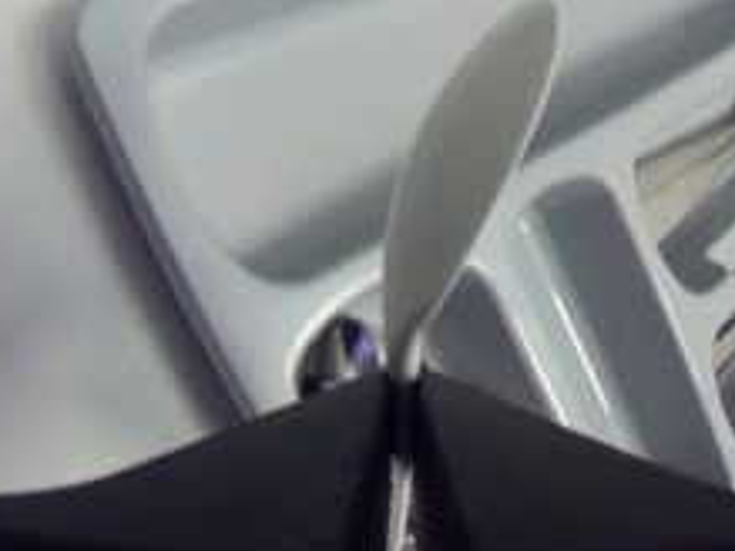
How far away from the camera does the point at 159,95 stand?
197 millimetres

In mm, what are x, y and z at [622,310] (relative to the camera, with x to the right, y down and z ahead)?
(78, 12, 227)

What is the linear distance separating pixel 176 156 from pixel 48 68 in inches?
1.68

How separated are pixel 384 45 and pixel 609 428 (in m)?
0.146

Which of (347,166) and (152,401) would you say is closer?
(152,401)

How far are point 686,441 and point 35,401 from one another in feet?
0.639

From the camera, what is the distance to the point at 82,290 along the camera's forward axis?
7.31 inches

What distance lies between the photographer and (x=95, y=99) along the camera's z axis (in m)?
0.163

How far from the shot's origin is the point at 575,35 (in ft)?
0.907

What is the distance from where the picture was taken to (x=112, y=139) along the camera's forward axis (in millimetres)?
164

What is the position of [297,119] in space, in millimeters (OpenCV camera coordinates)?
(-21, -45, 217)

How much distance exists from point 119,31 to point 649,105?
157 millimetres

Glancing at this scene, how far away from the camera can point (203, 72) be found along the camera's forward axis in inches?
8.04

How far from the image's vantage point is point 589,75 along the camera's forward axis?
27.7 cm

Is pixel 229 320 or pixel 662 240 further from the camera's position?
pixel 662 240

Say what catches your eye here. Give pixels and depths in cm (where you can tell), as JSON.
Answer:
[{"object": "pale grey leaf-shaped utensil", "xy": [474, 162]}, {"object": "grey compartmented drawer tray", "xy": [246, 62], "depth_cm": 21.1}]

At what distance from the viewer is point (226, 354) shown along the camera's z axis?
6.60 inches

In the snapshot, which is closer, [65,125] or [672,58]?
[65,125]
